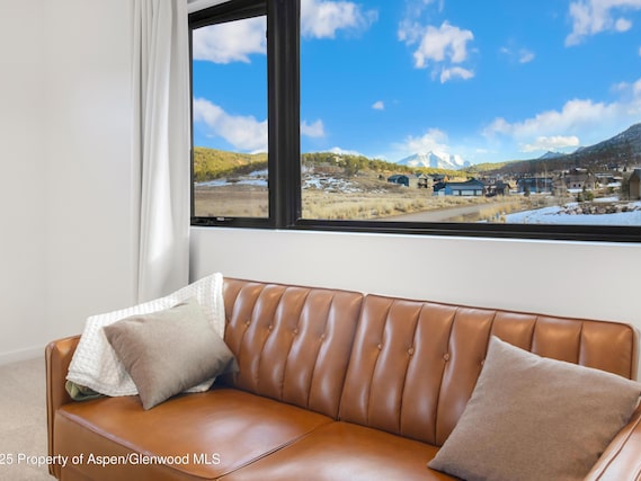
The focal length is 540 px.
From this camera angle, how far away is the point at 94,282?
3.86m

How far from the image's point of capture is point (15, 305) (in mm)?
4050

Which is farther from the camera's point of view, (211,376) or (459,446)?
(211,376)

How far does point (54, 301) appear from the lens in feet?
13.7

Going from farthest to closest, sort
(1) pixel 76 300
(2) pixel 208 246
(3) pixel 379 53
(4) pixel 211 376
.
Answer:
(1) pixel 76 300, (2) pixel 208 246, (3) pixel 379 53, (4) pixel 211 376

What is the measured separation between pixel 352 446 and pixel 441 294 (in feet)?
2.67

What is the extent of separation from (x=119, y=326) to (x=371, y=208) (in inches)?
51.9

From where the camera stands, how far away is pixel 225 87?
326cm

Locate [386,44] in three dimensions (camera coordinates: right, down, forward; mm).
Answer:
(323, -950, 2628)

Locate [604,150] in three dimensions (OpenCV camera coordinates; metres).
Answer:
(1.10, -0.35, 2.07)

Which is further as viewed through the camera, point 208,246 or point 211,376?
point 208,246

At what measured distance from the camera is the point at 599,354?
160cm

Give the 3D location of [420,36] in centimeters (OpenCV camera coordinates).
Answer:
(47, -95, 251)

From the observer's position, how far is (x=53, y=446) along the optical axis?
2.14m

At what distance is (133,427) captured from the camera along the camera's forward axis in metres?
1.85

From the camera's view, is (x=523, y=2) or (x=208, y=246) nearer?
(x=523, y=2)

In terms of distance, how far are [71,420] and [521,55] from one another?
2.27 meters

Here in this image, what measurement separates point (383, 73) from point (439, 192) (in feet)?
2.14

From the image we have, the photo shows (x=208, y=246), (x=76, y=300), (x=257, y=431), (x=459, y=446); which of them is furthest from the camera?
(x=76, y=300)

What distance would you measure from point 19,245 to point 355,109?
281 centimetres

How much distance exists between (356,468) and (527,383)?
1.75 feet

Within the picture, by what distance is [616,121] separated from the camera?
6.69 ft

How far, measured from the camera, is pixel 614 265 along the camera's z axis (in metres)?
1.89
